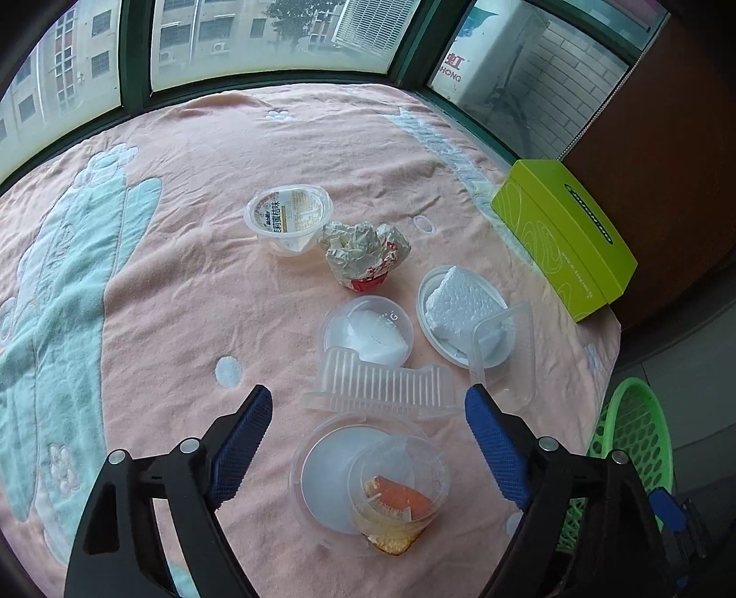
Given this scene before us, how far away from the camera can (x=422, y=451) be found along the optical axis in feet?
0.581

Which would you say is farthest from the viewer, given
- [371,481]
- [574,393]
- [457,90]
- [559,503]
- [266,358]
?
[457,90]

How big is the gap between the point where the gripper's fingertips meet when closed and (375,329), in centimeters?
5.6

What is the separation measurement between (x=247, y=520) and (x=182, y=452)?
0.345ft

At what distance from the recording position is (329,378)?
181 millimetres

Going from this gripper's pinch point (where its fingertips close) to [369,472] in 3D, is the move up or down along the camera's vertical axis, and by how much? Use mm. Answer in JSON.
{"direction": "down", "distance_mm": 67}

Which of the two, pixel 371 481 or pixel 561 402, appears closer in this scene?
pixel 371 481

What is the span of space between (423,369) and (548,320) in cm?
18.7

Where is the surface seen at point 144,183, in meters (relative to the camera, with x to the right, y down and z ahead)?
(-0.237, -0.138, 0.208)

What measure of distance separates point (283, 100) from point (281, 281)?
359 mm

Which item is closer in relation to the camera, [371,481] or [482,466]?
[371,481]

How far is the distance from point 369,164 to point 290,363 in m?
0.257

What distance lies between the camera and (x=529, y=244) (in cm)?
32.5

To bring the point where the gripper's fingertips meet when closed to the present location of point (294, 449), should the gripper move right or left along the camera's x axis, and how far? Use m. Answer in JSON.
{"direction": "left", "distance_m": 0.044}

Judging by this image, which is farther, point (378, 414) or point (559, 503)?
point (378, 414)

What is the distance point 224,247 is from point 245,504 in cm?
18.7

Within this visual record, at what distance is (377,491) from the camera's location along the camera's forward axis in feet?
0.493

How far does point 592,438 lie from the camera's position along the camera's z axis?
0.723 ft

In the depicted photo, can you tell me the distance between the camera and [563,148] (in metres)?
0.753

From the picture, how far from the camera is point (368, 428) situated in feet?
0.576

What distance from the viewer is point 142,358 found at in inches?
5.80

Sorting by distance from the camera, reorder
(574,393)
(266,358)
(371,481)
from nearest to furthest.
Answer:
(371,481)
(266,358)
(574,393)

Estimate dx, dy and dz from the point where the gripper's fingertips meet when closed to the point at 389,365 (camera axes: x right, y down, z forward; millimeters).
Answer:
(15, 0, 56)

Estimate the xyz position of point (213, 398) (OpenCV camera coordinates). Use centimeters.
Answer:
(-9.7, 5.4, 15.4)

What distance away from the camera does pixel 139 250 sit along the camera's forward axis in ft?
0.581

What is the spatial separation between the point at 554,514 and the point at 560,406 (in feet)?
0.803

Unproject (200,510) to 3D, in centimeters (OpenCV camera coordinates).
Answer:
(-3.9, 4.6, 4.5)
